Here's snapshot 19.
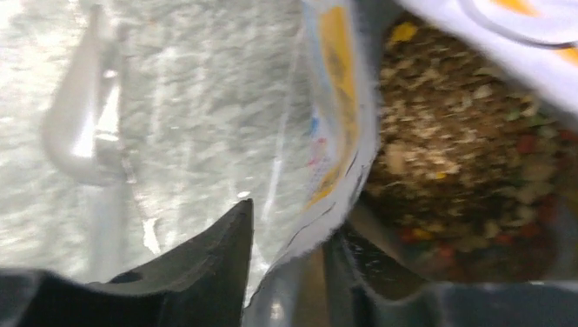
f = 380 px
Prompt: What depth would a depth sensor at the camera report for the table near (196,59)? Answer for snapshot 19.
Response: 11.8 in or so.

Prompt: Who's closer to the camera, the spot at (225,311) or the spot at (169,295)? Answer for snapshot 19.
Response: The spot at (169,295) is closer to the camera.

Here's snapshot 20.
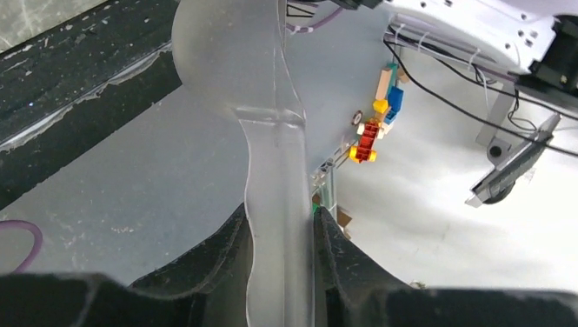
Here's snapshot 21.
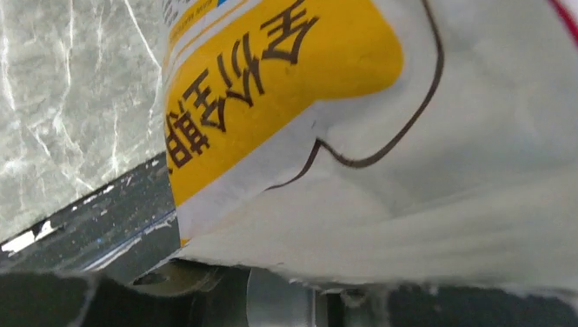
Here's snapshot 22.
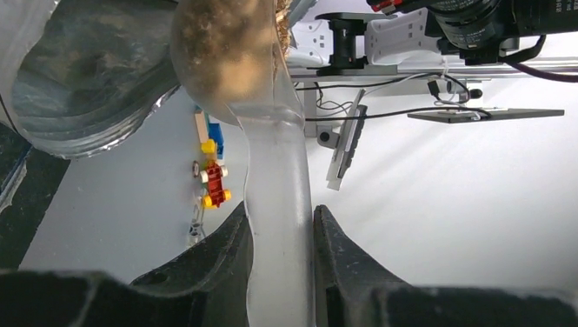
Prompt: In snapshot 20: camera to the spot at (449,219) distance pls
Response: That's 54.3 in.

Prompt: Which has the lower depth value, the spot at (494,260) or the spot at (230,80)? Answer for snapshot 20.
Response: The spot at (230,80) is closer to the camera.

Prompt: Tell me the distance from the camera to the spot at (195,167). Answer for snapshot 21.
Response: It's 3.7 in away.

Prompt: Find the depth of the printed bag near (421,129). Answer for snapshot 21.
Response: I'd estimate 2.7 in.

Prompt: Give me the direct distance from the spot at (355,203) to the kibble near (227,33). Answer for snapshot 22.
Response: ~55.2 in

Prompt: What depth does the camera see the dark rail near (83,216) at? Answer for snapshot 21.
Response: 11.0 in, roughly.

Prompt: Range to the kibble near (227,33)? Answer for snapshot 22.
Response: Looks like 4.8 in.

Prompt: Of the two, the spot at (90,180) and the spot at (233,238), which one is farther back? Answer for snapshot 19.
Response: The spot at (90,180) is more distant.

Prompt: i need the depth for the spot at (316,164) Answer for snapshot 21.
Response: Somewhere near 3.1 in.

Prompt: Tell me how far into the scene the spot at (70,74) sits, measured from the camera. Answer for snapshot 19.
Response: Somewhere near 10.9 in.

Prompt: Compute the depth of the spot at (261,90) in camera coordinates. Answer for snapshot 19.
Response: It's roughly 12.6 in from the lens.

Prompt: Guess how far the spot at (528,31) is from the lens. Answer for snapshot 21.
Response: Around 2.3 in.

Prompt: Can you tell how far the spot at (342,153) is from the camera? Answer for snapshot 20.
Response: 35.8 in from the camera.

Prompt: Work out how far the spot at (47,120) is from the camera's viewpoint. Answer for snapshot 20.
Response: Its depth is about 14.1 in.

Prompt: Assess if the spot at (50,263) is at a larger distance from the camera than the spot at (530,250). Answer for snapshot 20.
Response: no

